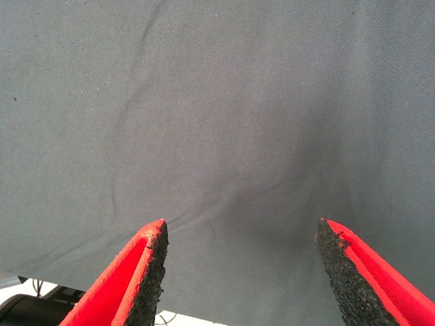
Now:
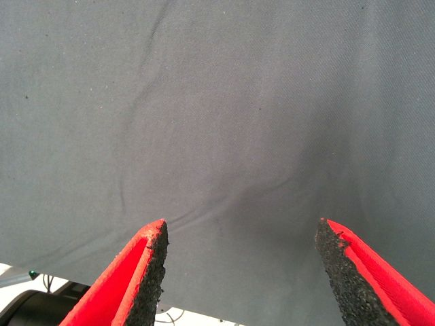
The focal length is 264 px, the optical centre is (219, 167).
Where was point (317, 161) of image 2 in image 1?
[309, 164]
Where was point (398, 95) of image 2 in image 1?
[388, 99]
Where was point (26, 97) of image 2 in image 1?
[15, 99]
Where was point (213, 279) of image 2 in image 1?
[205, 282]
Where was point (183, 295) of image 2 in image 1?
[176, 298]
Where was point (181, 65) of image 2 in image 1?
[173, 68]
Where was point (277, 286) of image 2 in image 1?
[270, 288]
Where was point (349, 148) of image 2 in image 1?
[340, 151]
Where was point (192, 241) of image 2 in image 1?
[185, 244]
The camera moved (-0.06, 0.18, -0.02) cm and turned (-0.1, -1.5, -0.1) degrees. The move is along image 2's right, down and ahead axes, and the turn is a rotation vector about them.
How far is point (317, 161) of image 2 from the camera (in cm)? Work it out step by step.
Match in image 1: (309, 164)
Lens distortion: small
With the camera's turn undone = (309, 164) rotated by (0.1, 1.5, 0.1) degrees = (317, 164)
Shift in y = 164 - 161 = 3 px, too small to triangulate
Estimated depth ≈ 17.9 cm
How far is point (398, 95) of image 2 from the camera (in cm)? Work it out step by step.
Match in image 1: (388, 99)
Lens distortion: small
With the camera's turn undone = (388, 99) rotated by (0.1, 1.5, 0.1) degrees = (398, 98)
Shift in y = 98 - 95 = 3 px, too small to triangulate
Estimated depth ≈ 16.3 cm
